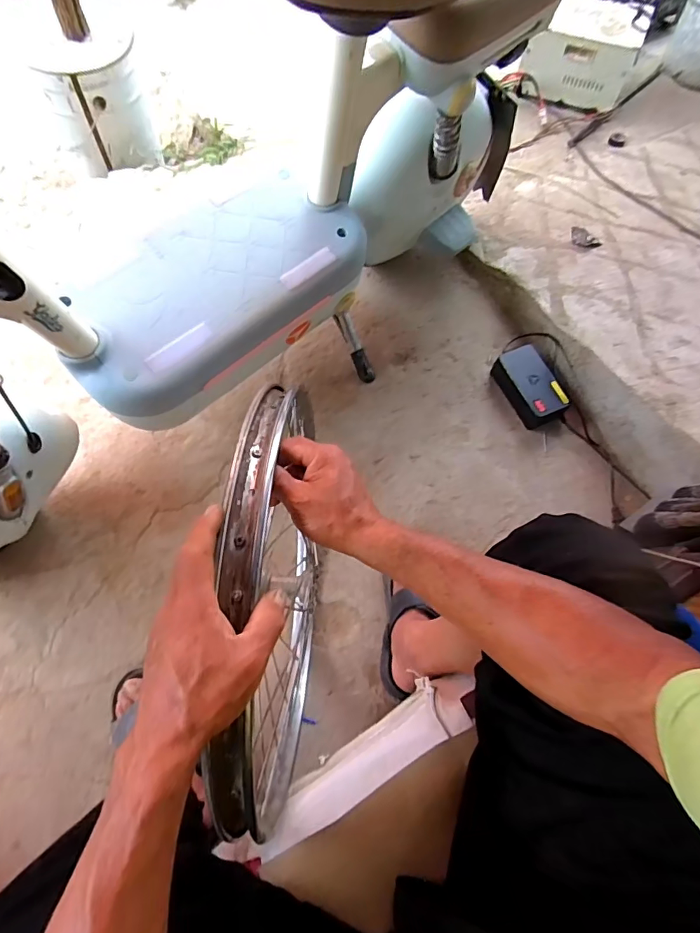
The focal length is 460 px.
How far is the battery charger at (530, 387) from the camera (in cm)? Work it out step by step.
Edges: (506, 350), (553, 421)
True span ≈ 18.3 cm
Span in pixels = √((553 - 506)² + (421 - 350)²) = 85 px
Distance from the camera = focal length · true span / span in pixels = 460 · 18.3 / 85 = 99.0 cm
